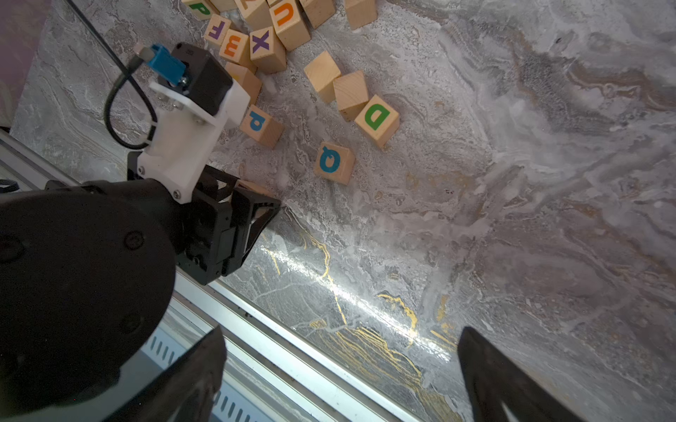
1. How far is pixel <402, 235> from where the picture was taken, in cm?
23.4 centimeters
2. Depth to pixel <279, 208>, please. Measure in cm.
25.9 centimeters
3. Pixel <143, 230> closer than 3.8 centimeters to the lens?
no
4. What distance is pixel <589, 354> from the camera at, in cm?
19.1 centimeters
5. In this photo, does pixel <182, 397> lie less than 5 centimeters from the point the shot was taken from?
no
6. Estimate the camera's range to pixel <296, 155>. Measure in cm.
26.8 centimeters
7. Pixel <106, 285> is how far from the camera, in cm?
8.0 centimeters
